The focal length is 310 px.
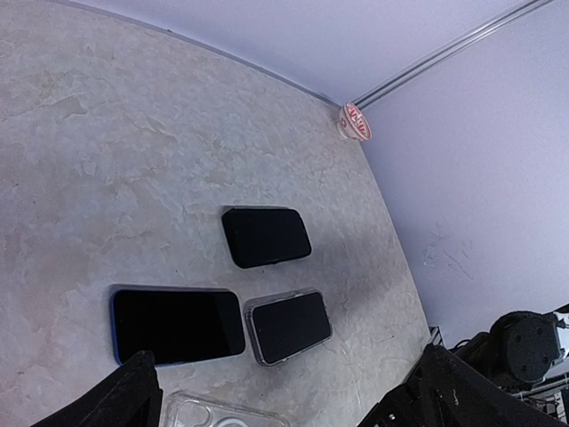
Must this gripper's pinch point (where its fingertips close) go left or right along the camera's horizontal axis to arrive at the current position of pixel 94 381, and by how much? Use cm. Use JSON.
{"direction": "left", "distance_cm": 15.8}

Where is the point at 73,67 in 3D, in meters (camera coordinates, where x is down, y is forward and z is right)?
(-0.175, 0.287, -0.253)

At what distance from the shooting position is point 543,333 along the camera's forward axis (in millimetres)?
197

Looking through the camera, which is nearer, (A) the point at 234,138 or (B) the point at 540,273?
(A) the point at 234,138

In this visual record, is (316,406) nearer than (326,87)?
Yes

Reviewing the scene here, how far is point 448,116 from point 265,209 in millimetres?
677

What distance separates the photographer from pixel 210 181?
394 millimetres

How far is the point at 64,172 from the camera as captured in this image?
0.249 metres

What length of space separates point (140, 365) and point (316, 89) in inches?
33.71

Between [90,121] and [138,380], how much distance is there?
1.006ft

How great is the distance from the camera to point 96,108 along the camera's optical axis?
299 millimetres

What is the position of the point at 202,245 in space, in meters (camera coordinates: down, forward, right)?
(0.035, 0.346, -0.094)

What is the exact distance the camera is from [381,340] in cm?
55.4

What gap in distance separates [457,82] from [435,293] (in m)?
0.624

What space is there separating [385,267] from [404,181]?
1.072 feet

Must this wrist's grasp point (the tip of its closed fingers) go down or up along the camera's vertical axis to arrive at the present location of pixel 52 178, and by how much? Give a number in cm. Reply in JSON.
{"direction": "up", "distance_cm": 8.4}

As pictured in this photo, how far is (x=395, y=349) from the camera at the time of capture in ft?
1.913

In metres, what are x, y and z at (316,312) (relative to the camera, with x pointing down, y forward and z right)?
(0.140, 0.430, 0.043)

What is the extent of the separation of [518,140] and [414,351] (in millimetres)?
619

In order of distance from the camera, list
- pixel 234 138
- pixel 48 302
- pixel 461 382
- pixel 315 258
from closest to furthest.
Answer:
pixel 461 382, pixel 48 302, pixel 234 138, pixel 315 258

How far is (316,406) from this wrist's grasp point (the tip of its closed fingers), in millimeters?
344

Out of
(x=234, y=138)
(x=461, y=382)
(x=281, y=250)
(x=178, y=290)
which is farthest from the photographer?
(x=234, y=138)

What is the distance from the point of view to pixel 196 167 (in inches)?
15.15

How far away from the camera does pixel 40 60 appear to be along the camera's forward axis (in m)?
0.253

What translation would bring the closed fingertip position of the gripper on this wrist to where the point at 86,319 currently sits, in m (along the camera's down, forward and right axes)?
(0.038, 0.124, -0.169)

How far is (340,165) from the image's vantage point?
2.373 ft

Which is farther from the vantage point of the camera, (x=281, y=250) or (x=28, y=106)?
(x=281, y=250)
